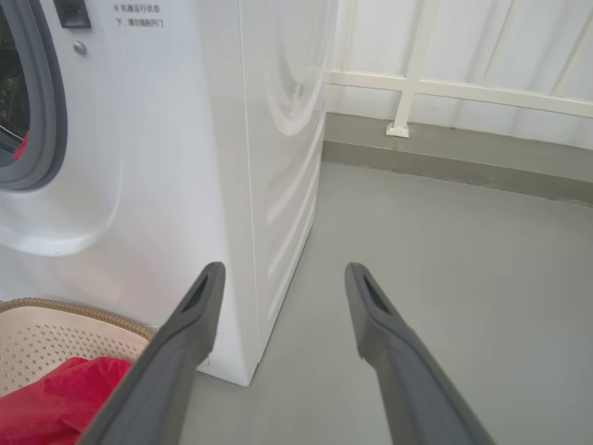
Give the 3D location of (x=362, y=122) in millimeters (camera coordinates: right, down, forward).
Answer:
(248, -378, 1200)

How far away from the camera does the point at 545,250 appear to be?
785 millimetres

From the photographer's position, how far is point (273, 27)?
0.256 metres

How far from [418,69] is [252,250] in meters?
0.935

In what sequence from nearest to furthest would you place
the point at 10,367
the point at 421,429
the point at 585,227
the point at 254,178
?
the point at 421,429
the point at 254,178
the point at 10,367
the point at 585,227

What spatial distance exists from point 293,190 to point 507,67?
3.285 feet

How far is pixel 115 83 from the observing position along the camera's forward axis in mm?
189

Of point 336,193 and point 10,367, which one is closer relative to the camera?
point 10,367

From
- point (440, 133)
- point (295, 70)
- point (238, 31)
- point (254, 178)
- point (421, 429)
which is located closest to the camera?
point (421, 429)

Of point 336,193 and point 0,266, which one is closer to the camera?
point 0,266

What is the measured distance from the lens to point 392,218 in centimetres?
85.7

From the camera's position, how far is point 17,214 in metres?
0.346

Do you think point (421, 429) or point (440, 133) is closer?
point (421, 429)

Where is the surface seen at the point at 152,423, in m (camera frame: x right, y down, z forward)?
(-0.027, 0.037, 0.051)

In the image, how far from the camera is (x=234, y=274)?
0.281 meters

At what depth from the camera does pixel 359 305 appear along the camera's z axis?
9.0 centimetres

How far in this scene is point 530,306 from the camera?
63.7cm

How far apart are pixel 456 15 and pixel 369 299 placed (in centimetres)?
123.9

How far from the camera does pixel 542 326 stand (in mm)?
599

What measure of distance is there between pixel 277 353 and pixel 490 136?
3.656ft

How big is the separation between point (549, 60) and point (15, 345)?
1.514 meters

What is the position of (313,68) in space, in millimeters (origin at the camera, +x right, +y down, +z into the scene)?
(22, -212, 437)

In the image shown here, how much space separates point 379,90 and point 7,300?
1.218 m
